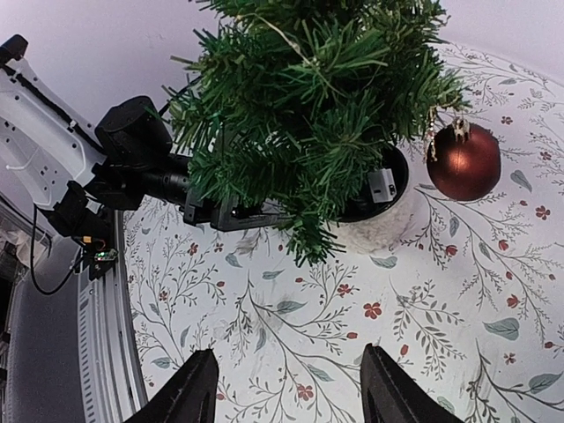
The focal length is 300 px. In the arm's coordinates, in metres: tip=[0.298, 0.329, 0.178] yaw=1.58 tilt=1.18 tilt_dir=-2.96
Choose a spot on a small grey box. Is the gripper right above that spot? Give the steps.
Small grey box: at (381, 184)
Going straight down, the gripper lands at: (368, 392)
Error right in the picture ≈ 0.048 m
Error up in the picture ≈ 0.142 m
Picture right, in the arm's axes = (cos(yaw), sin(yaw)) = (cos(1.58), sin(1.58)) = (-0.009, 1.000)
Picture up, in the arm's axes = (-sin(yaw), cos(yaw)) = (-1.000, -0.009)
Move = error right × picture right + error up × picture up = 0.048 × (-0.009, 1.000) + 0.142 × (-1.000, -0.009) = (-0.142, 0.047) m
New position = tip + move = (0.298, 0.329) + (-0.142, 0.047) = (0.156, 0.376) m
Length of the move = √((-0.142)² + 0.047²) = 0.150 m
Lined up (within 0.02 m)? 0.150 ≥ 0.02, so no
